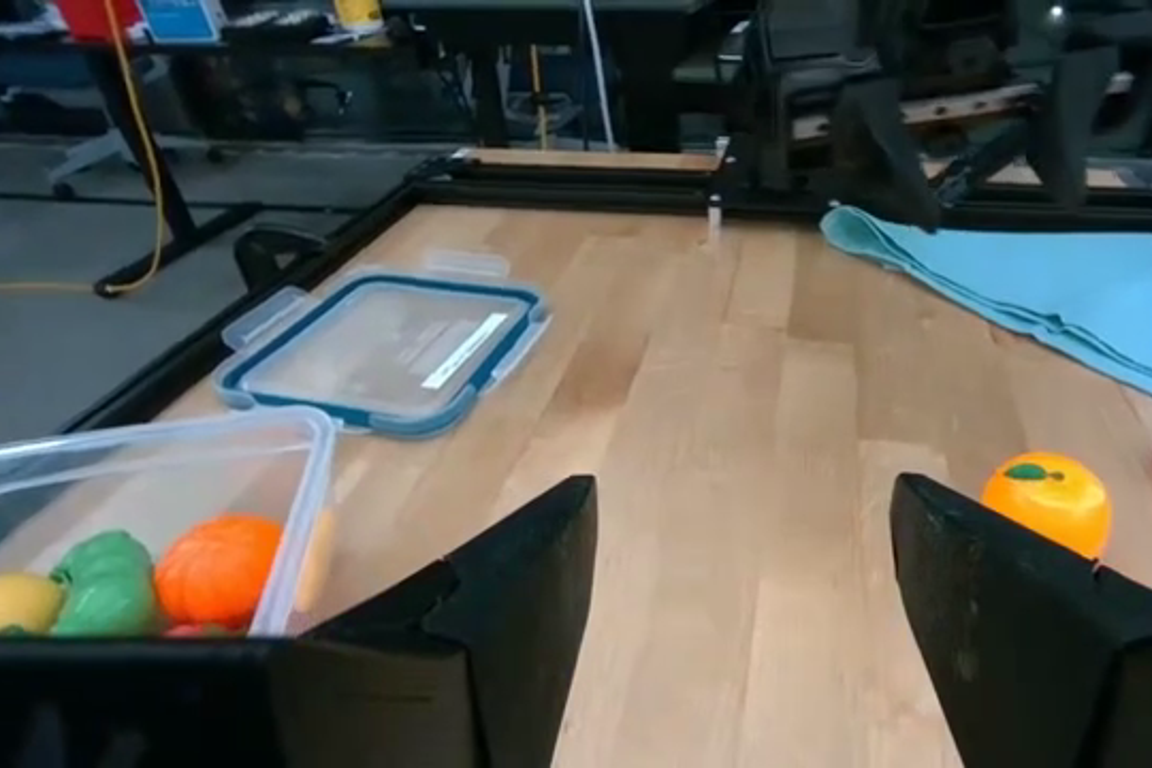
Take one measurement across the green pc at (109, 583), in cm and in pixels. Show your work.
Real size: about 3.9 cm
Edges: (60, 583), (152, 583)
Size in the image = 152 - 60 = 92 px
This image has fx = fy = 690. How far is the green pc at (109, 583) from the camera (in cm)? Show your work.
Depth = focal length * real size / size in the image = 690 * 3.9 / 92 = 29.2 cm
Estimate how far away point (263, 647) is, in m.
0.04
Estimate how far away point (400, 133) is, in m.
3.48
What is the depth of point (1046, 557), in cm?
7.8
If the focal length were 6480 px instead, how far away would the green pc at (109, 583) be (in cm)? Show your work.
Depth = focal length * real size / size in the image = 6480 * 3.9 / 92 = 274.7 cm
